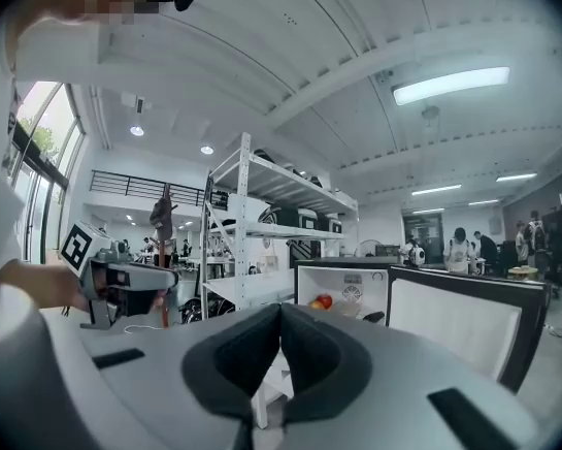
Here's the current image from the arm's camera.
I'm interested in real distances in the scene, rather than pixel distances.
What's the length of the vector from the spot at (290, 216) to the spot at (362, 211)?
~4.65 metres

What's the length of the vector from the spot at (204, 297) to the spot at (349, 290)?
~1.08 metres

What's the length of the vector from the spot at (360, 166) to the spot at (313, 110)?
~1.65 metres

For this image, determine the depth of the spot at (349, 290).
~0.71 metres

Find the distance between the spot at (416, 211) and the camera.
~4.20 metres

